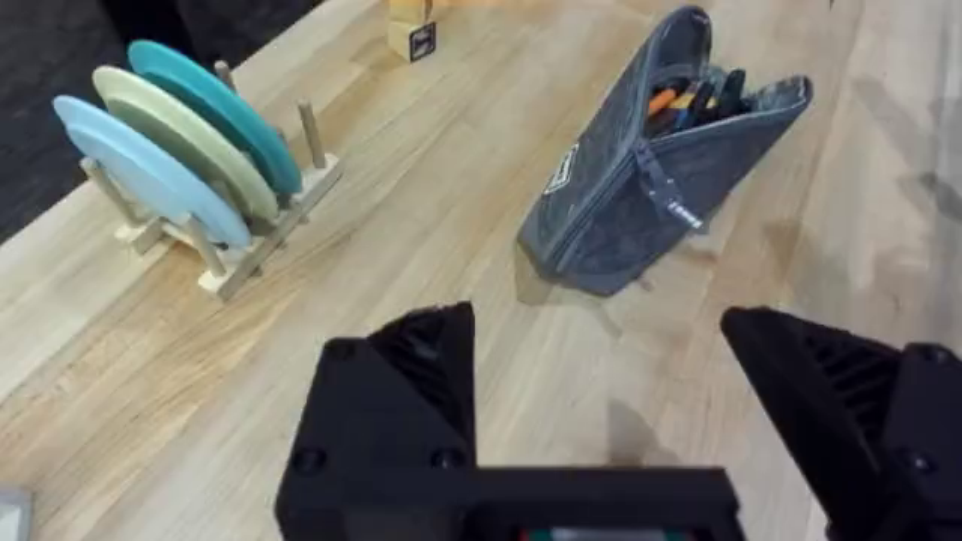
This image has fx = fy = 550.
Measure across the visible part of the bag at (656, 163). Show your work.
Actual size ~ 10.5 cm
Opposite edges: (596, 116), (714, 208)
Apparent size = sqrt((714 - 596)**2 + (208 - 116)**2) = 150 px
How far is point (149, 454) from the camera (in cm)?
28.9
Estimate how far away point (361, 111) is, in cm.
43.5
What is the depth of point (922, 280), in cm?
39.3
